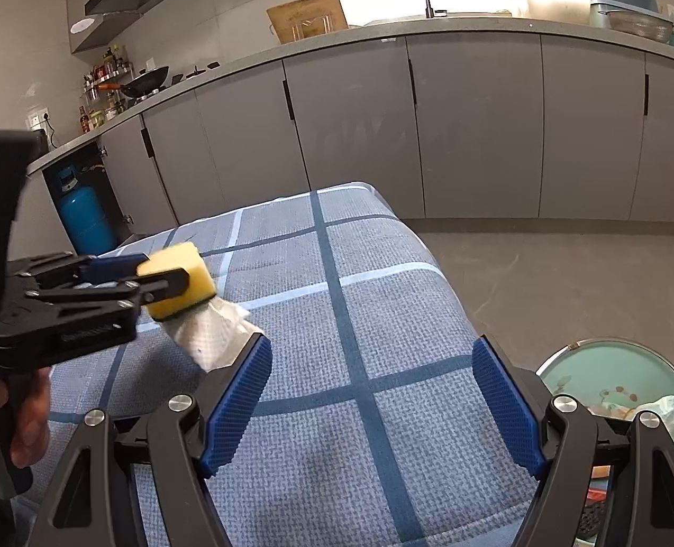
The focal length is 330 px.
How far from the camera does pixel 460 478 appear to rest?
0.121 meters

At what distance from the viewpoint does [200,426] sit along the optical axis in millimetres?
73

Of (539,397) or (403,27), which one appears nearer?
(539,397)

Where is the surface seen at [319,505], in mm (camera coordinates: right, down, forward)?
(-11, 111, 128)

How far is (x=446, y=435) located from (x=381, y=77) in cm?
102.4

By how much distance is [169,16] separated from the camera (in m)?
1.371

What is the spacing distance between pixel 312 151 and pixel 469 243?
65.8cm

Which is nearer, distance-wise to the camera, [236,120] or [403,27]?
[403,27]

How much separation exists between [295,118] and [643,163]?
1276 millimetres

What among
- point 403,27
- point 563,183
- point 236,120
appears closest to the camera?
point 403,27

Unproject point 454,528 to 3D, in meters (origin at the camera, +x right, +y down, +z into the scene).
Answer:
(0.046, 0.111, 0.102)

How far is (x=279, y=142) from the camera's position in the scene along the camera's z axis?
113.7 centimetres

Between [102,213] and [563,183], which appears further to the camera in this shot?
[102,213]

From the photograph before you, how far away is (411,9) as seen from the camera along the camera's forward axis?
43.35 inches

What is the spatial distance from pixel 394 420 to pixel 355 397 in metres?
0.028

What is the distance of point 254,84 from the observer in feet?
3.332

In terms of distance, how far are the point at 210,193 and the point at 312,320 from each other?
52.74 inches

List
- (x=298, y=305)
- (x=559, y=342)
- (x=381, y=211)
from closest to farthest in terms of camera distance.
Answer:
(x=298, y=305)
(x=381, y=211)
(x=559, y=342)

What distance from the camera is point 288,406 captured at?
18.2 cm

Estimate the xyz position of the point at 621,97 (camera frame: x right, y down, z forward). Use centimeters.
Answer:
(89.7, -55.8, 62.5)

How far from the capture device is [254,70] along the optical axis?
38.72 inches

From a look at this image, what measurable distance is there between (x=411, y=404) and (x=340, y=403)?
4.0cm

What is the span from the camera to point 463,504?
0.110 m
